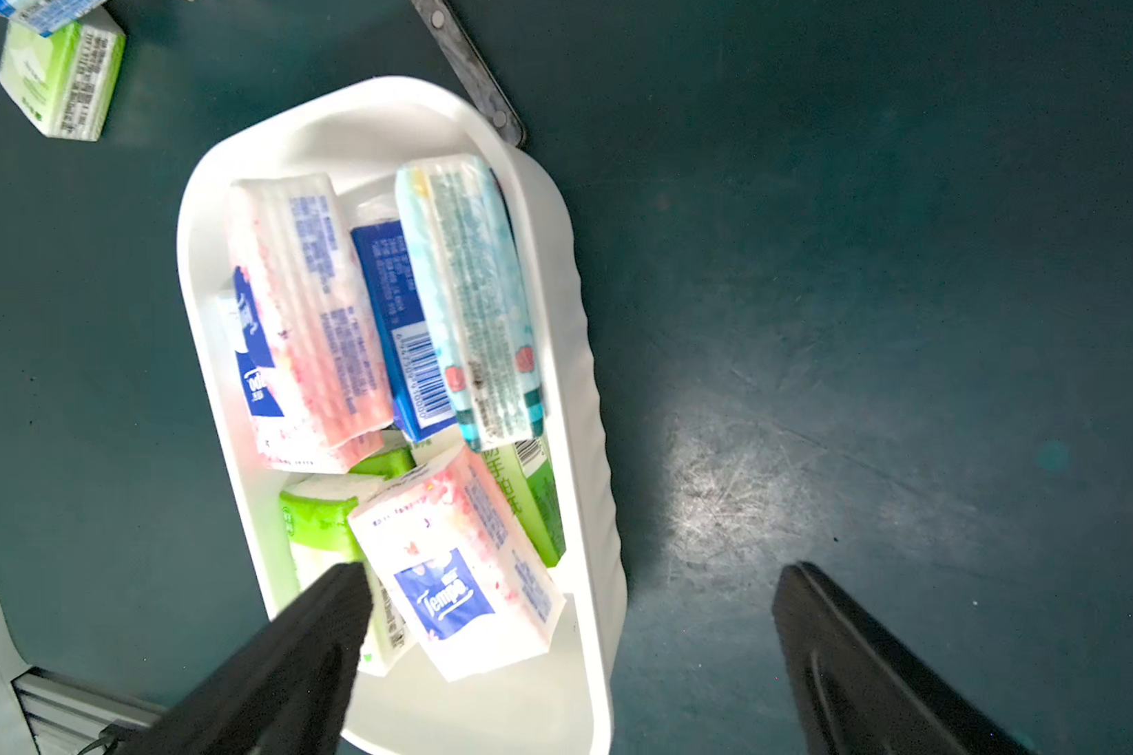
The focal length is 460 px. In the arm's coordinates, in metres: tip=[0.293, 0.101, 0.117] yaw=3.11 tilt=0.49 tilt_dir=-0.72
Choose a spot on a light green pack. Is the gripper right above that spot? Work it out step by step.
Light green pack: at (58, 71)
Where the gripper would land: (671, 422)
Error right in the image ≈ -0.346 m
Error up in the image ≈ 0.159 m
Image right, in the arm's axes = (cos(yaw), sin(yaw)) = (cos(3.11), sin(3.11)) = (-1.000, 0.032)
Image up, in the arm's axes = (-sin(yaw), cos(yaw)) = (-0.032, -1.000)
Move = error right · image right + error up · image up = -0.346 · (-1.000, 0.032) + 0.159 · (-0.032, -1.000) = (0.341, -0.170) m
New position = tip + move = (0.293, 0.101) + (0.341, -0.170) = (0.634, -0.069) m
Distance to move = √(0.341² + (-0.170)²) = 0.381 m
Lined up (within 0.02 m)? 0.381 ≥ 0.02, so no
